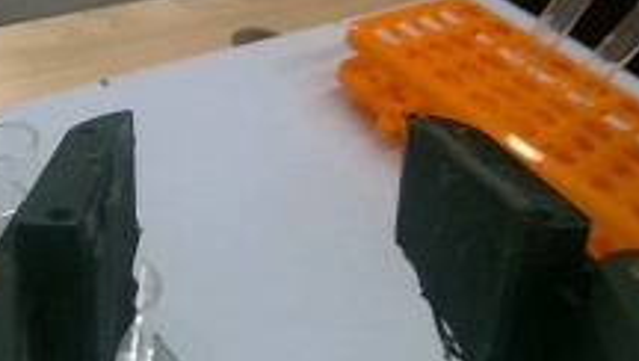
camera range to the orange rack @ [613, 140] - 36.5 cm
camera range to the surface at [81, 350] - 7.6 cm
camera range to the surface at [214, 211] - 30.3 cm
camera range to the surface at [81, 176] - 8.3 cm
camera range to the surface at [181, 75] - 37.5 cm
